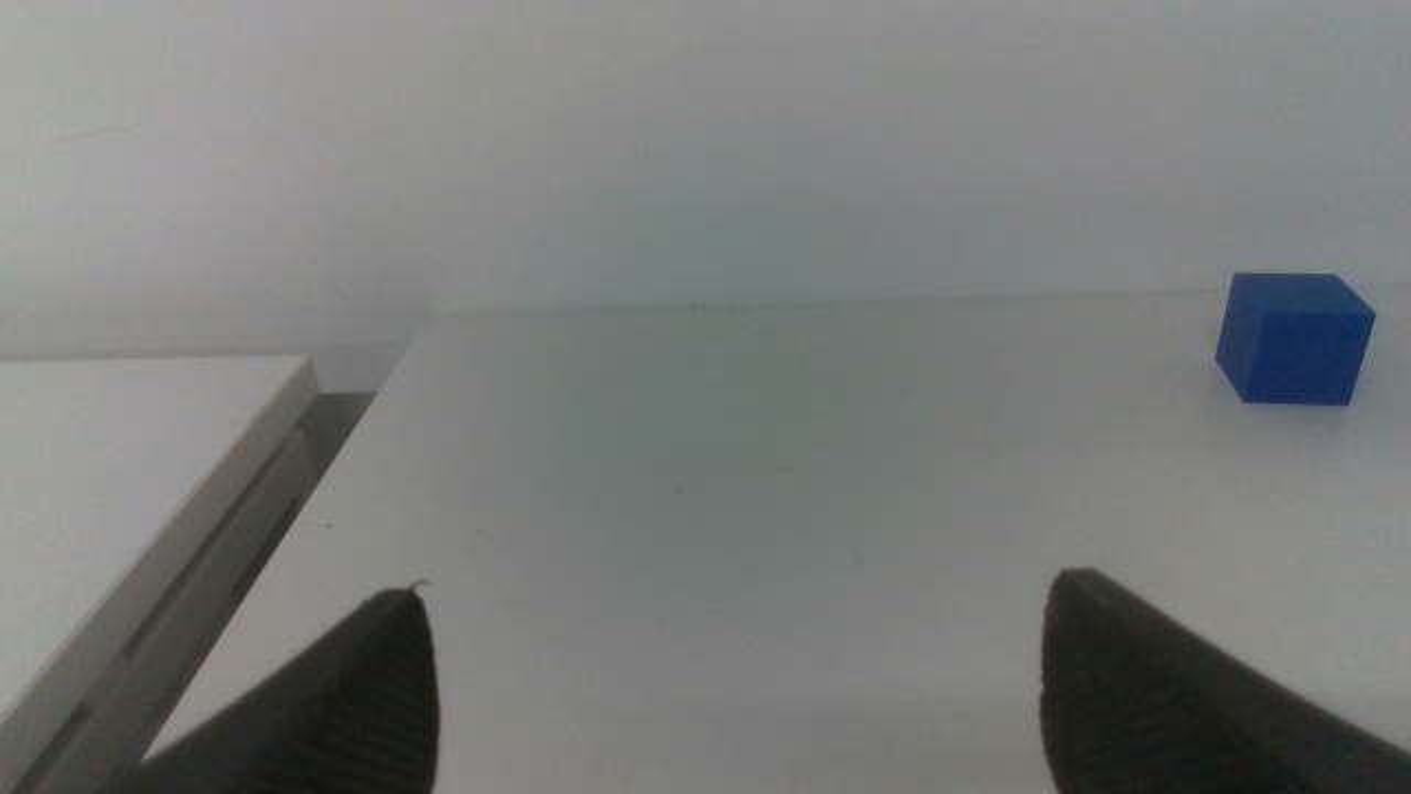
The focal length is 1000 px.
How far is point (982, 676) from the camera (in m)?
0.35
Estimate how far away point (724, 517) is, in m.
0.44
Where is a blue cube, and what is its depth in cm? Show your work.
Pixel: (1295, 331)
Endpoints: (1293, 401), (1297, 273)
Apparent size = √((1297 - 1293)² + (401 - 273)²) = 128 px
True size ≈ 6.5 cm
Depth = focal length × true size / apparent size = 1000 × 6.5 / 128 = 50.8 cm
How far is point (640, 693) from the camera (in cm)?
34.9
